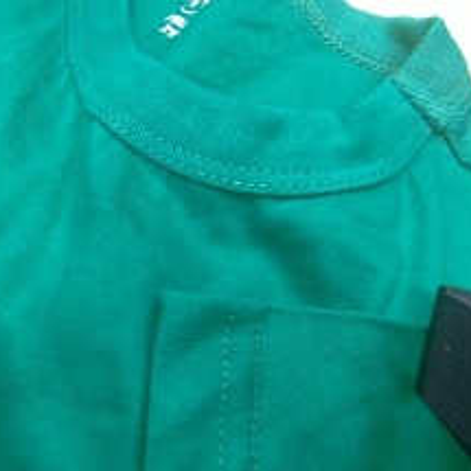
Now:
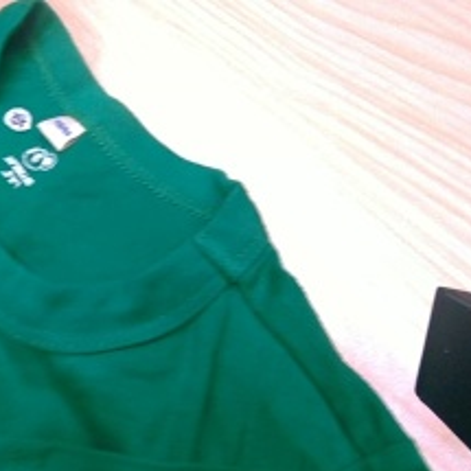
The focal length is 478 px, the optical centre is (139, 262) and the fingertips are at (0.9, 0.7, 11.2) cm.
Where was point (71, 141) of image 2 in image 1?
out of view
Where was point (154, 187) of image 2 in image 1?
[323, 30]
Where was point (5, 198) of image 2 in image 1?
[169, 51]
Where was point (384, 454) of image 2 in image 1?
out of view
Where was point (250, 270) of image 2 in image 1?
[458, 116]
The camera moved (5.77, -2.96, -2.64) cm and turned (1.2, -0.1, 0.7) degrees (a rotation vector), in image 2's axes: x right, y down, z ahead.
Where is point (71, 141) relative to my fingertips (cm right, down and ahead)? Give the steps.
Match in image 1: out of view, so can't triangulate
Depth ≈ 17.2 cm
Right of the camera = (x - centre x) * depth / focal length = (71 - 139) * 17.2 / 478 = -2.4 cm
Down from the camera = (y - centre y) * depth / focal length = (141 - 262) * 17.2 / 478 = -4.4 cm
Offset = (right, down, depth) - fingertips = (-2.4, -4.4, 17.2) - (0.9, 0.7, 11.2) = (-3.3, -5.1, 6.0) cm
Would closing now pinch that exact spot? no
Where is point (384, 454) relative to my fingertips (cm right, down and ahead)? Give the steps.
Match in image 1: out of view, so can't triangulate
Depth ≈ 12.3 cm
Right of the camera = (x - centre x) * depth / focal length = (384 - 139) * 12.3 / 478 = 6.3 cm
Down from the camera = (y - centre y) * depth / focal length = (454 - 262) * 12.3 / 478 = 4.9 cm
Offset = (right, down, depth) - fingertips = (6.3, 4.9, 12.3) - (0.9, 0.7, 11.2) = (5.4, 4.2, 1.1) cm
Would closing now pinch that exact spot? no
